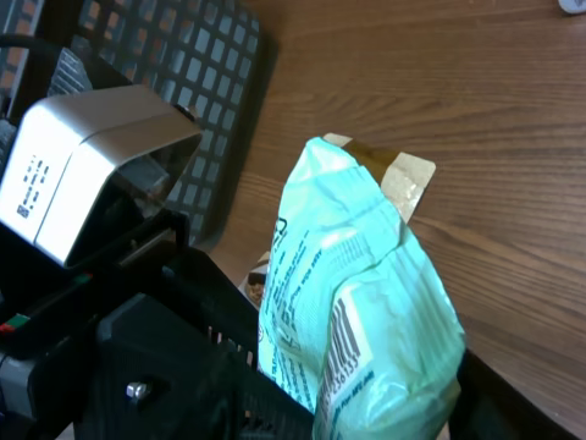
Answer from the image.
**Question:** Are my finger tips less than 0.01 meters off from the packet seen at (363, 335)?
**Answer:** nope

